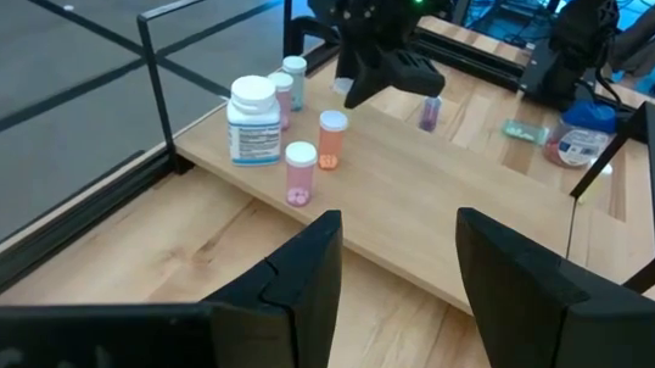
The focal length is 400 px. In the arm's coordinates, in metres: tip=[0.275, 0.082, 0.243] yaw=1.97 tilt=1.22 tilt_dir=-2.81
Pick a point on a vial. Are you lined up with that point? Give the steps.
Vial: pixel (301, 150)
Going straight down, the gripper lands: below the picture
Error right in the picture ≈ -0.039 m
Error up in the picture ≈ 0.191 m
Picture right, in the arm's axes = (cos(yaw), sin(yaw)) = (cos(1.97), sin(1.97)) = (-0.389, 0.921)
Picture up, in the arm's axes = (-sin(yaw), cos(yaw)) = (-0.921, -0.389)
Move = error right × picture right + error up × picture up = -0.039 × (-0.389, 0.921) + 0.191 × (-0.921, -0.389) = (-0.161, -0.110) m
Goal = tip + move = (0.275, 0.082) + (-0.161, -0.110) = (0.114, -0.028) m
Length of the move = √((-0.161)² + (-0.110)²) = 0.195 m
Lined up (within 0.02 m)? 0.195 ≥ 0.02, so no
